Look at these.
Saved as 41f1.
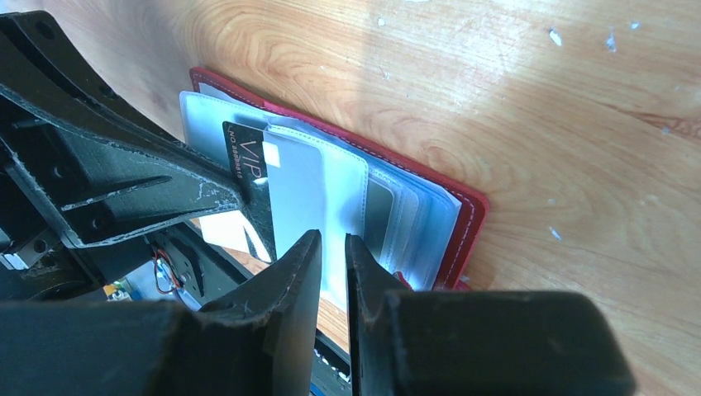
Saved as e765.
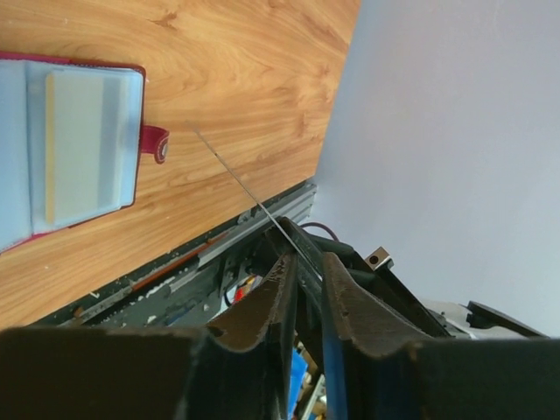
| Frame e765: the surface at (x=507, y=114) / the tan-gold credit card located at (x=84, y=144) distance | 71 centimeters. |
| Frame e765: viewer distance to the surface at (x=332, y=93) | 71 centimeters. |
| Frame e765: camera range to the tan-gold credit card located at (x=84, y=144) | 24 centimeters. |
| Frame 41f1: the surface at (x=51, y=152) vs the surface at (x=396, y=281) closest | The surface at (x=396, y=281). |
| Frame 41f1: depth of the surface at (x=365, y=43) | 11 centimeters. |
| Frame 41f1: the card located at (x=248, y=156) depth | 16 centimeters. |
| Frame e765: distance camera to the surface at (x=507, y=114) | 67 centimeters. |
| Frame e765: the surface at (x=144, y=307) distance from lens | 38 centimeters. |
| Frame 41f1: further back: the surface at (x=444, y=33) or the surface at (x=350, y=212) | The surface at (x=350, y=212). |
